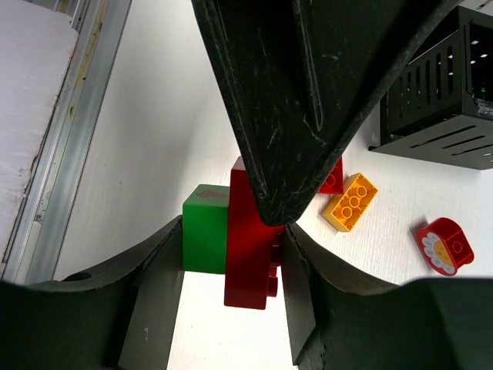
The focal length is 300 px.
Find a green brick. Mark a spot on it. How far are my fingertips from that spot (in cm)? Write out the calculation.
Where the fingertips would meet: at (233, 223), depth ≈ 14.9 cm
Green brick: at (206, 229), depth ≈ 12.7 cm
Forward = object depth − fingertip depth = 12.7 − 14.9 = -2.2 cm
Right of the fingertips ≈ -1.1 cm
Down from the fingertips ≈ 0.0 cm
Straight-line distance = √(forward² + right² + down²) = √((-2.2)² + (-1.1)² + 0.0²) = 2.5 cm
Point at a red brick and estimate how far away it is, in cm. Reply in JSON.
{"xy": [250, 254], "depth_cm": 12.9}
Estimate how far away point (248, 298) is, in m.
0.133
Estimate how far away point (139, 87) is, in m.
0.320
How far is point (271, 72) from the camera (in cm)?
8.8
